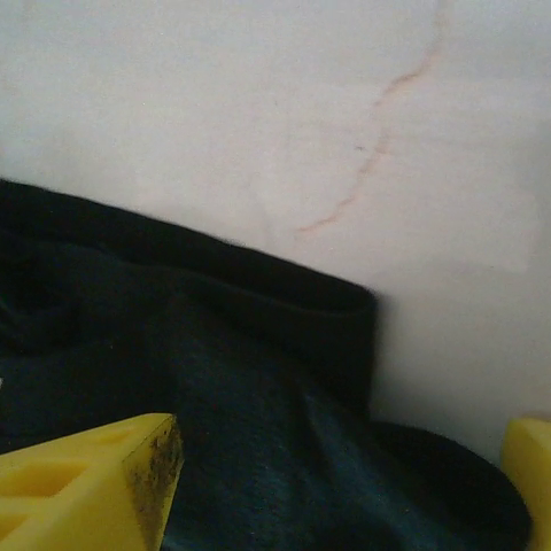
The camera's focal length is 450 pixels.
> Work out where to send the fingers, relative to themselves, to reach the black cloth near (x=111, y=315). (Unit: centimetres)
6.4 centimeters left, 0.6 centimeters up and 3.7 centimeters forward from the fingertips.
